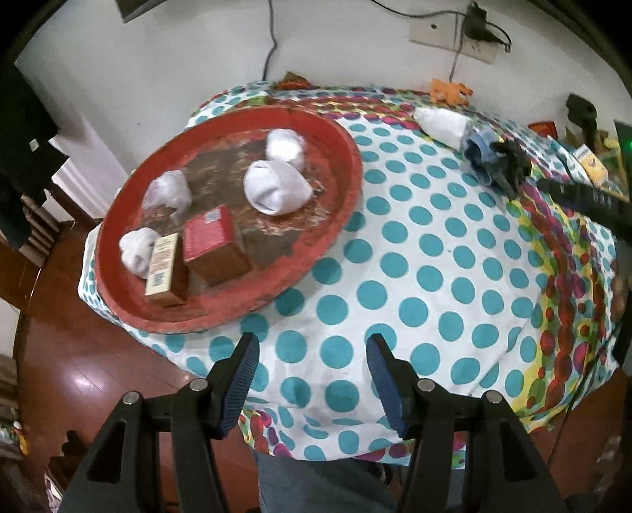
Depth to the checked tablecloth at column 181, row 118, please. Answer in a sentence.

I can't tell, because I don't see any checked tablecloth.

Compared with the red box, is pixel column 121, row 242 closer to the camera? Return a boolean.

False

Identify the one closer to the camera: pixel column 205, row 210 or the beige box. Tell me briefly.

The beige box is closer to the camera.

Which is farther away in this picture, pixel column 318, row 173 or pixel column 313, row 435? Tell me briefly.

Pixel column 318, row 173, I'd say.

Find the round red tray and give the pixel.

column 351, row 157

